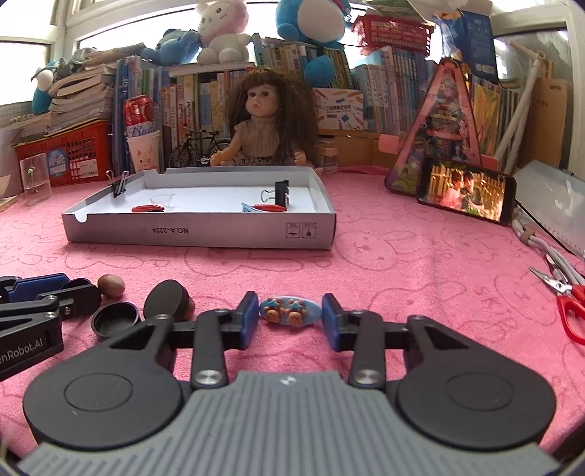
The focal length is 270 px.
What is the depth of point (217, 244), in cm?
24.4
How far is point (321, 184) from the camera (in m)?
0.34
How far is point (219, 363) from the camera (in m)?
0.06
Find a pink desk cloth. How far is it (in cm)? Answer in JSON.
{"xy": [401, 256], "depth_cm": 24.1}
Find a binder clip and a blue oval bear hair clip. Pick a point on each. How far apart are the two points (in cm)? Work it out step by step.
Binder clip: at (119, 185), depth ~ 34.8 cm
Blue oval bear hair clip: at (285, 309), depth ~ 14.6 cm
Gap in the image plane ~ 27.7 cm
Depth gap = 34.8 - 14.6 = 20.2 cm
Distance = sqrt(gap in the image plane**2 + depth gap**2) = sqrt(27.7**2 + 20.2**2) = 34.3 cm
